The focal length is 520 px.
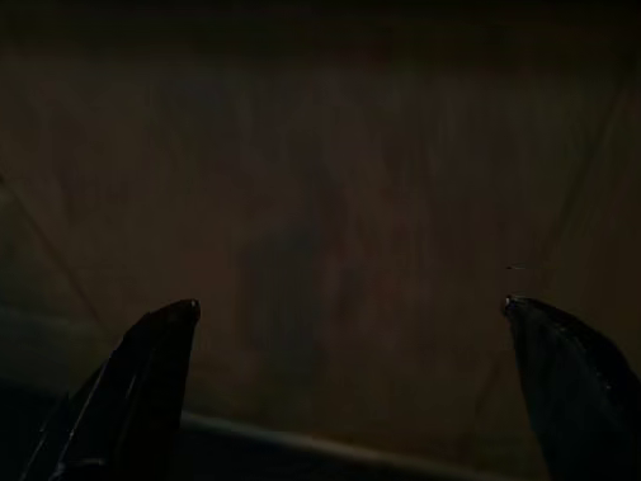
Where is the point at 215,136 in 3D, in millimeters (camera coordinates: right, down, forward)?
(-78, -77, 373)

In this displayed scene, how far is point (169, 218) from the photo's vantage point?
0.46m

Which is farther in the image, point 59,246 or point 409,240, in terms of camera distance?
point 59,246

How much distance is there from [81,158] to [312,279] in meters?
0.23

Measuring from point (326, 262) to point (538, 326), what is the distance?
1.173 feet

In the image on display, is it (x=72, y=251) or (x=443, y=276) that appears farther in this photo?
(x=72, y=251)

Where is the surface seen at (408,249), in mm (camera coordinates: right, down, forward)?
(72, 7, 418)

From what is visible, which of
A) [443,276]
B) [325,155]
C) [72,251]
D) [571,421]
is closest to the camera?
[571,421]

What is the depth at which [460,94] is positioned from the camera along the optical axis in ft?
1.01

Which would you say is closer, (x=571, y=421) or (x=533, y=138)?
(x=571, y=421)

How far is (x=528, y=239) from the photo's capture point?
38.1 cm

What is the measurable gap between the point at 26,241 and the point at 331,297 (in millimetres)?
340

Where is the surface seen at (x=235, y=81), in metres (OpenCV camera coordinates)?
(-0.056, -0.105, 0.334)

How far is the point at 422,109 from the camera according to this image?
32.0cm

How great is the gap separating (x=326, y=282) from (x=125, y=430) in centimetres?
40.6

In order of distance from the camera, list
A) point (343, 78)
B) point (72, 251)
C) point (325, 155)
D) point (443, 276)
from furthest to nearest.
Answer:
point (72, 251)
point (443, 276)
point (325, 155)
point (343, 78)

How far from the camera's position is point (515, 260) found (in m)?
0.40

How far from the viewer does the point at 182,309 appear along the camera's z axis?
10.3cm

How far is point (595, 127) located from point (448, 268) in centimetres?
16.1

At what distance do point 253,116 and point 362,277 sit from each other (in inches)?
7.10

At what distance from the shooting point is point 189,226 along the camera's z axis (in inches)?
18.00

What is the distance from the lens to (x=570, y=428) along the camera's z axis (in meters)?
0.09

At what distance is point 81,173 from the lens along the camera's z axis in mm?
439
